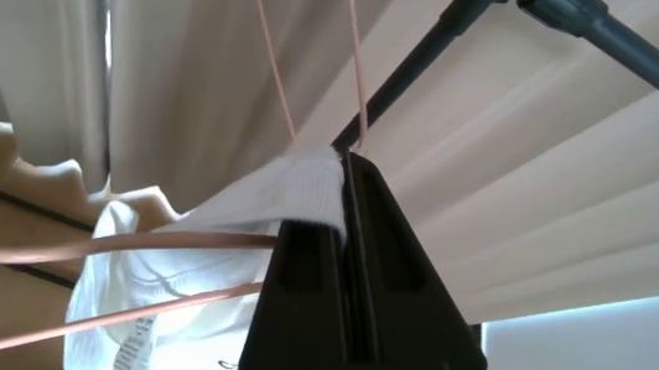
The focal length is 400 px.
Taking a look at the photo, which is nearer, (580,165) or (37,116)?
(580,165)

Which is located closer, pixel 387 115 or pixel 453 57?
pixel 453 57

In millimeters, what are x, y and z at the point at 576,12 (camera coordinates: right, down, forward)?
(169, -118, 283)

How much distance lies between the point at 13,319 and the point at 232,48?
3.056 ft

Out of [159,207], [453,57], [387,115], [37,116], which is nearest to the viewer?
[453,57]

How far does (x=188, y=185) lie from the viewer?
3.664 feet

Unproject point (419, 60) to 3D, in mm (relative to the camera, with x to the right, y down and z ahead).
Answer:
(74, -104, 337)

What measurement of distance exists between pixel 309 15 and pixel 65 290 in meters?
1.003

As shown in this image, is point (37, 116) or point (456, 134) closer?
point (456, 134)

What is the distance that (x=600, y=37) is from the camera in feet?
0.990

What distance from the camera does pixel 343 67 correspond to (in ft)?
2.129

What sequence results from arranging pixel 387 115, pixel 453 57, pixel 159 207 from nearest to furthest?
pixel 453 57 < pixel 387 115 < pixel 159 207

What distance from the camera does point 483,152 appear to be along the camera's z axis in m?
0.772

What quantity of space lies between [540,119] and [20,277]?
1.291 metres

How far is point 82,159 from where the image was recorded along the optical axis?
42.87 inches

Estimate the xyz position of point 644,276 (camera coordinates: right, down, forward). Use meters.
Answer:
(0.756, 0.220, 1.006)

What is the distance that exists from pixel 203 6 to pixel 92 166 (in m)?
0.689

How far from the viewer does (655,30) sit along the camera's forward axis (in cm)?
50.5

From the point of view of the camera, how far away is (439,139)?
76.7 cm

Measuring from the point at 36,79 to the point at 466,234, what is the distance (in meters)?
1.080

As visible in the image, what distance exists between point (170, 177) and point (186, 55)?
0.496 metres

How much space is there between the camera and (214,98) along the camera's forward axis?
809 mm

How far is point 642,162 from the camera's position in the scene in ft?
2.278
